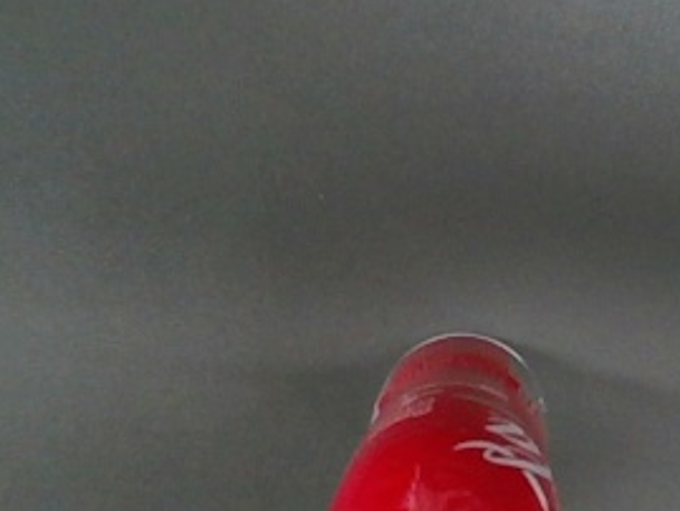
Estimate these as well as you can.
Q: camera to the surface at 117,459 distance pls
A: Roughly 336 mm.
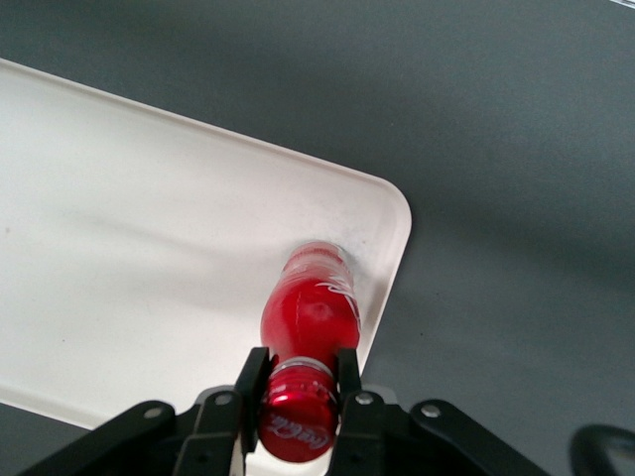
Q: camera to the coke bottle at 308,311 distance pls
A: Roughly 170 mm.
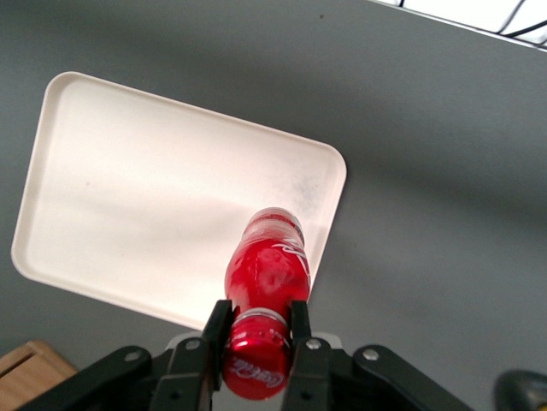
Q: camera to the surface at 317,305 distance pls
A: Roughly 425 mm.
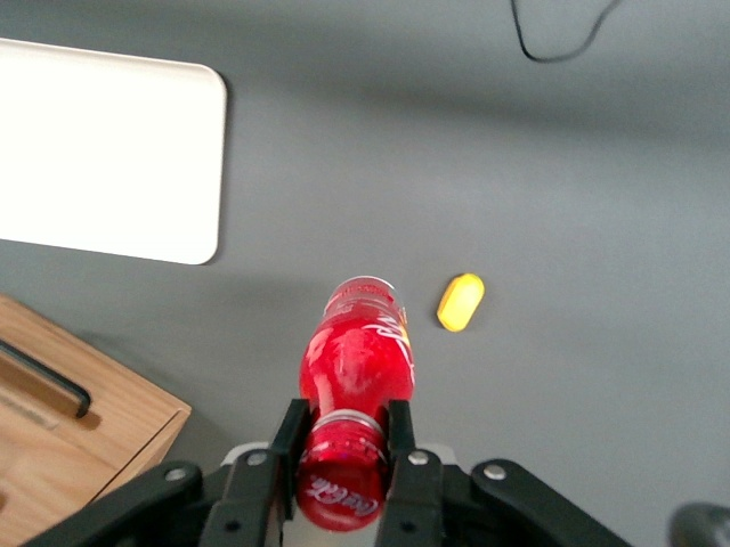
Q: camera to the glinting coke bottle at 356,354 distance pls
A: Roughly 170 mm.
